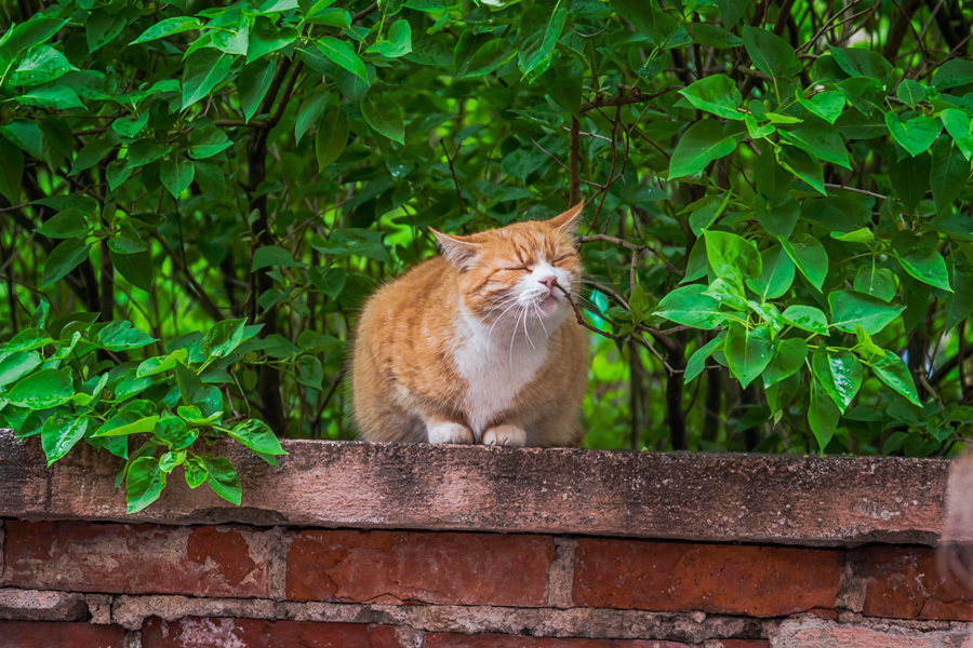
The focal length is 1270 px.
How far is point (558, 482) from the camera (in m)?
1.124
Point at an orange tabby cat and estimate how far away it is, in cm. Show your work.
Location: (477, 342)
Endpoints: (362, 433), (581, 265)
Size in the image = √((581 − 362)² + (433 − 265)²) = 276 px
Actual size ≈ 28.6 cm
Depth = focal length × actual size / size in the image = 1270 × 28.6 / 276 = 131.6 cm
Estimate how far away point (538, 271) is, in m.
1.294
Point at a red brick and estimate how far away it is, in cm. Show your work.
Location: (418, 567)
Endpoints: (289, 567), (546, 569)
Size in the image = √((546 − 289)² + (569 − 567)²) = 257 px
Actual size ≈ 23.5 cm
Depth = focal length × actual size / size in the image = 1270 × 23.5 / 257 = 116.1 cm
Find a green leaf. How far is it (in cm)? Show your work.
Location: (822, 415)
Endpoints: (815, 378), (823, 451)
Size in the image = √((823 − 815)² + (451 − 378)²) = 73 px
Actual size ≈ 5.9 cm
Depth = focal length × actual size / size in the image = 1270 × 5.9 / 73 = 102.6 cm
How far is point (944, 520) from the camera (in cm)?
111.4
